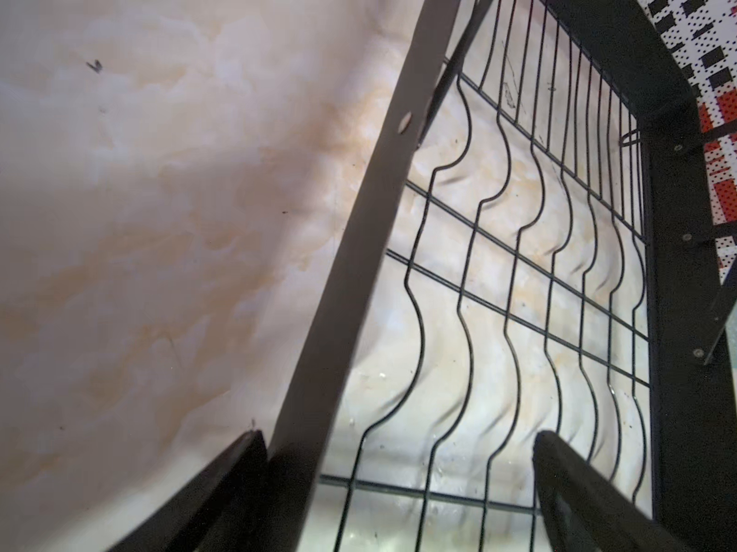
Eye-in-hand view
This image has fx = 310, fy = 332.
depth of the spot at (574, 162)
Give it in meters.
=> 0.271m.
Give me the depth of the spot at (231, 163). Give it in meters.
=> 0.146m.
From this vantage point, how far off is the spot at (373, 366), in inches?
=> 6.1in.
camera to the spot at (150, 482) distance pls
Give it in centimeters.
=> 11.7cm.
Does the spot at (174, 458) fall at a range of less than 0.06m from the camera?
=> No.
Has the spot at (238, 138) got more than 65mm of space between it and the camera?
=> Yes.
